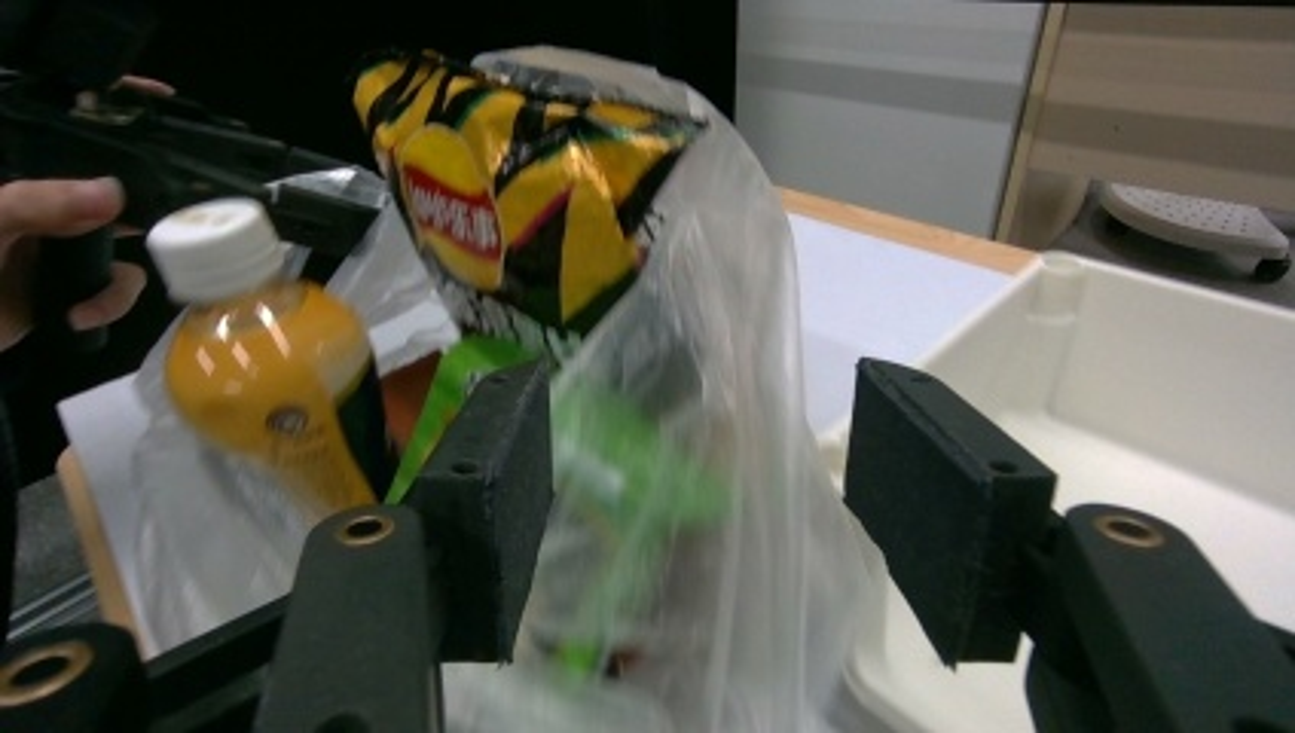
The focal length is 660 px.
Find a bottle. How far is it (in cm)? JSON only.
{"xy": [273, 374], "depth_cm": 19.1}
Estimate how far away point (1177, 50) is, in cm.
109.8
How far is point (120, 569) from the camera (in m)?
0.300
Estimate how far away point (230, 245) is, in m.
0.180
